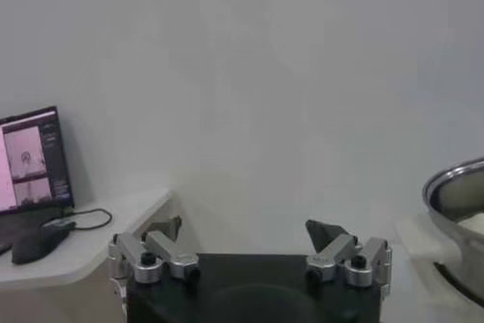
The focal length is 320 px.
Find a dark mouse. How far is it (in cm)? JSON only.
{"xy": [35, 243], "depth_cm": 52.2}
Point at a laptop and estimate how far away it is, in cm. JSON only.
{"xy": [8, 153], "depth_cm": 82.1}
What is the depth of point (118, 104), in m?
0.77
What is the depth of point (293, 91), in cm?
68.5
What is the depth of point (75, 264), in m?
0.46
